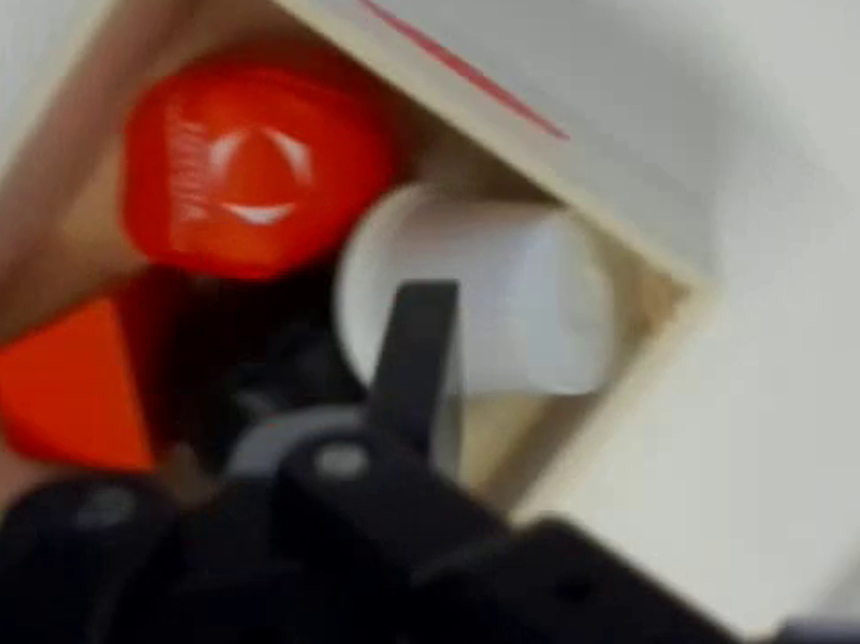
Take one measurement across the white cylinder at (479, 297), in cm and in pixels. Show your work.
Actual span ≈ 4.0 cm
Opposite edges: (469, 395), (490, 199)
Span in pixels = √((490 - 469)² + (395 - 199)²) = 197 px
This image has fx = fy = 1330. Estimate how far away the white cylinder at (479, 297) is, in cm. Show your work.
Distance from the camera = focal length × actual span / span in pixels = 1330 × 4.0 / 197 = 27.0 cm
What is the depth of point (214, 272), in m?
0.282
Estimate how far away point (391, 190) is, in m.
0.302
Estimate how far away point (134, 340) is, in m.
0.292
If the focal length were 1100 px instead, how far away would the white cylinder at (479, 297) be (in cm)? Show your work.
Distance from the camera = focal length × actual span / span in pixels = 1100 × 4.0 / 197 = 22.3 cm
